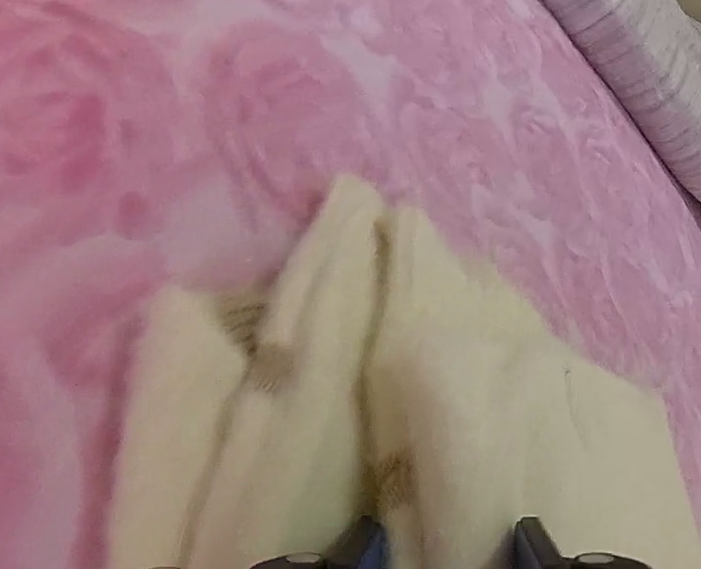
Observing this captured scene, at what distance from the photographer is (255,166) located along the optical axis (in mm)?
224

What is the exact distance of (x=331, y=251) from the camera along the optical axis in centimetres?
20.5

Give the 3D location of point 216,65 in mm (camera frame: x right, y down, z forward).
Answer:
(-53, -84, 231)

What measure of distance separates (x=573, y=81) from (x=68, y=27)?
496mm

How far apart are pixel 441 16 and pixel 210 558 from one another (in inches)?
14.78

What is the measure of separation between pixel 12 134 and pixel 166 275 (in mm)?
62

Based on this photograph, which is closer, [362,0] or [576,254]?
[362,0]

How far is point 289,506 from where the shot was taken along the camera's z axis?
0.471 ft

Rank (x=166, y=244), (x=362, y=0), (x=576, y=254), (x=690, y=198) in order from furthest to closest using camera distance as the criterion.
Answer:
(x=690, y=198) → (x=576, y=254) → (x=362, y=0) → (x=166, y=244)

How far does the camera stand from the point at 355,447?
16.1cm

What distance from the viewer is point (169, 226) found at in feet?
0.609

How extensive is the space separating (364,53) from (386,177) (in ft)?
0.258

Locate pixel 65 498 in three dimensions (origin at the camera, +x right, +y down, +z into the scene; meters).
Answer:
(-0.066, 0.045, 0.130)

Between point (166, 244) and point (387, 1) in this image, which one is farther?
point (387, 1)

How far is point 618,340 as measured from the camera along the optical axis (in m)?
0.403

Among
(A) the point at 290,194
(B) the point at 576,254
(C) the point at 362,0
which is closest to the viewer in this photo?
(A) the point at 290,194

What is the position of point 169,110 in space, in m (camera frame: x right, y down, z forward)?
(-0.061, -0.059, 0.205)

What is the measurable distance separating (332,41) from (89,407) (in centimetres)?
21.7

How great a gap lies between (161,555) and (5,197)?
9.8cm

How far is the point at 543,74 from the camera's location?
1.676ft

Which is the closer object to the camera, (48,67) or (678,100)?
(48,67)

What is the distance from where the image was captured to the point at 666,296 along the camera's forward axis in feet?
1.730

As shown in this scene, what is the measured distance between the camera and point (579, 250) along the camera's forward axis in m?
0.414
